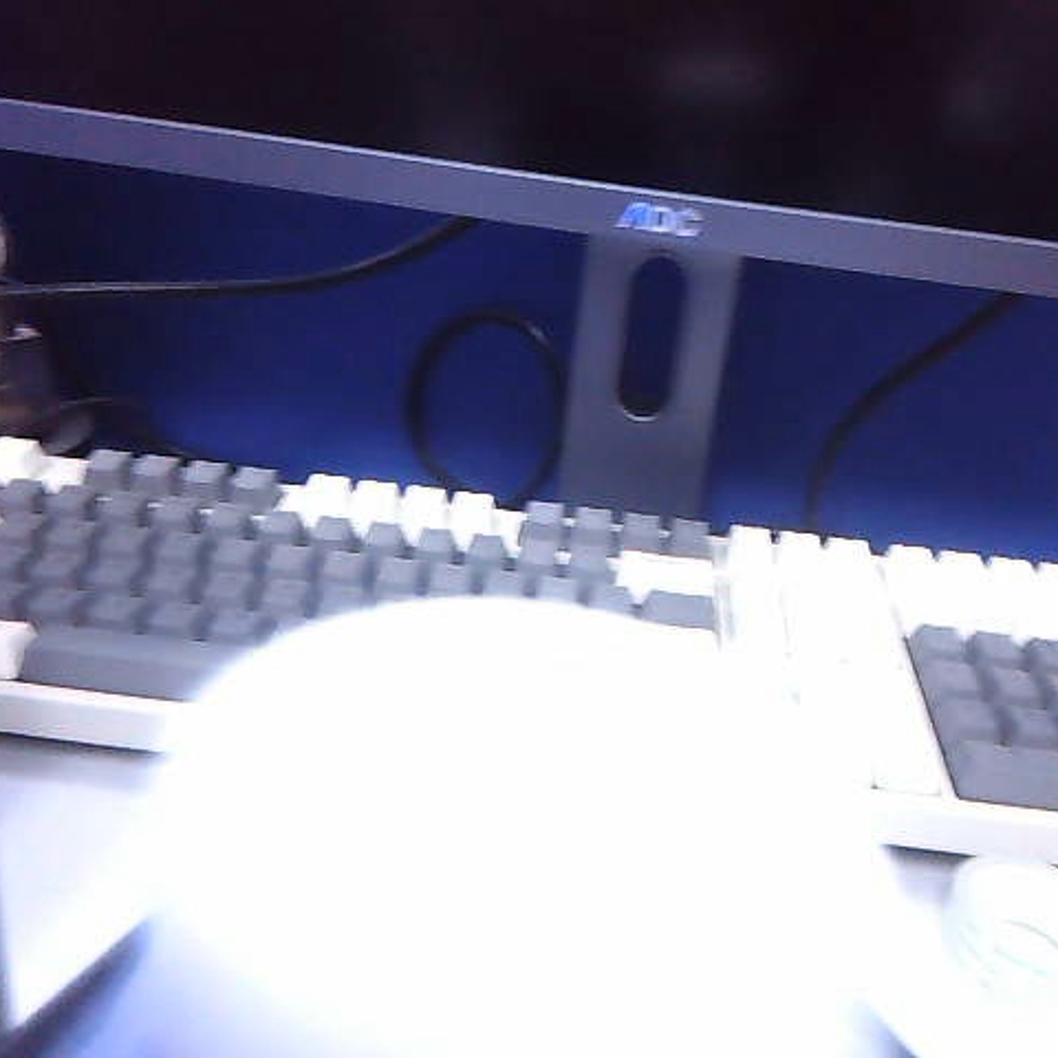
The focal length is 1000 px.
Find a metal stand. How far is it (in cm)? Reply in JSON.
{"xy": [629, 461], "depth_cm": 44.6}
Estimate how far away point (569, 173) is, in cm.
31.0
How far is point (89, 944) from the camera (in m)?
0.256
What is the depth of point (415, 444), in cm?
50.9
